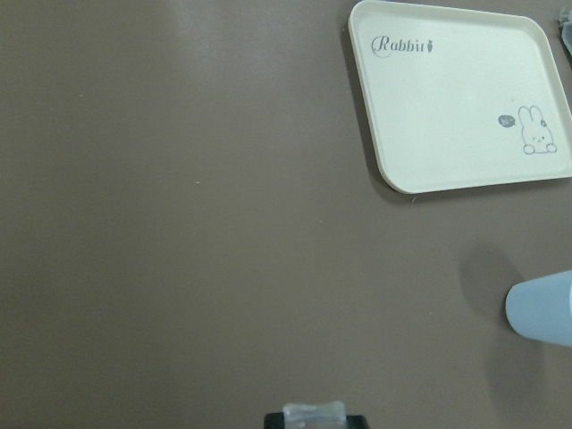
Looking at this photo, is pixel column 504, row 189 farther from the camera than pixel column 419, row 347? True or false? true
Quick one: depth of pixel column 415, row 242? roughly 16.7 inches
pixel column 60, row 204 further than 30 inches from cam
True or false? false
